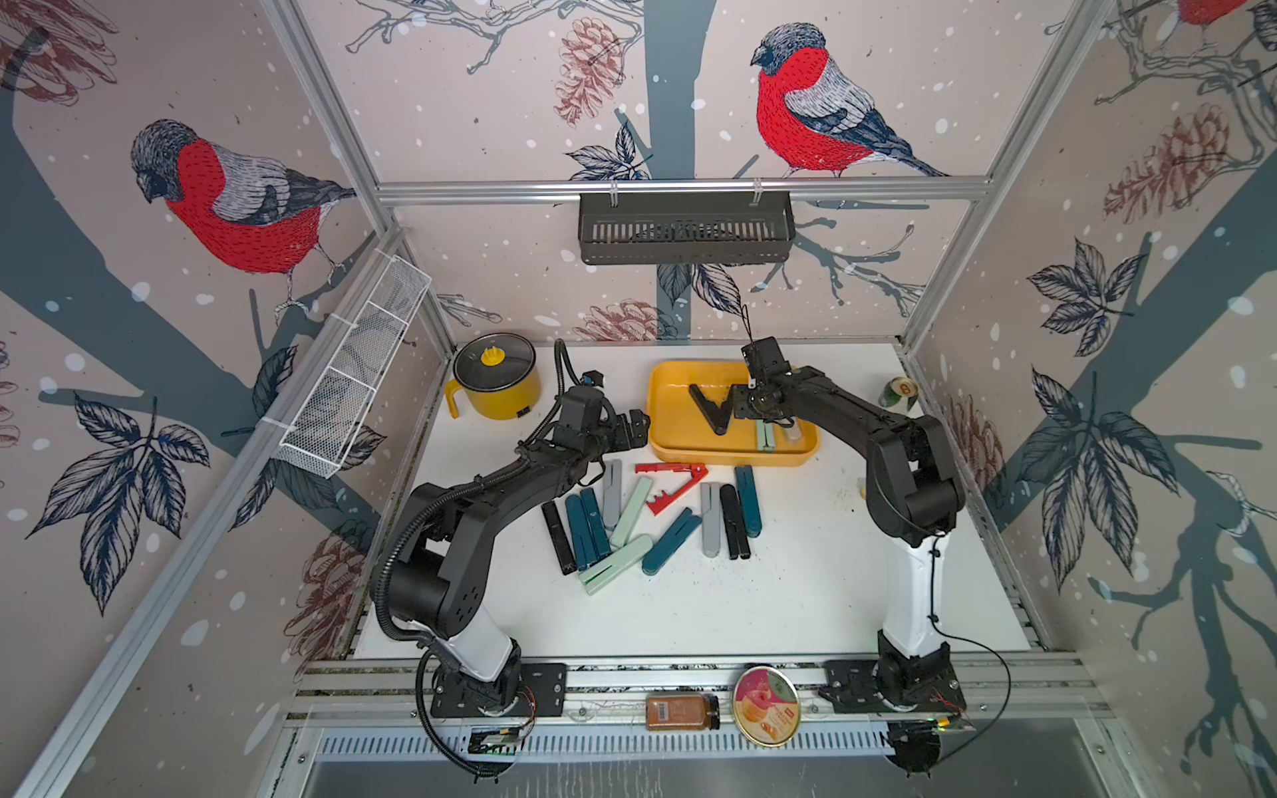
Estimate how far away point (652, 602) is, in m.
0.84
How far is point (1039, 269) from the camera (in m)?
0.81
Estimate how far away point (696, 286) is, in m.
1.16
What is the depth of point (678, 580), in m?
0.86
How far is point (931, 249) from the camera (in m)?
1.07
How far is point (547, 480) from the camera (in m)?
0.63
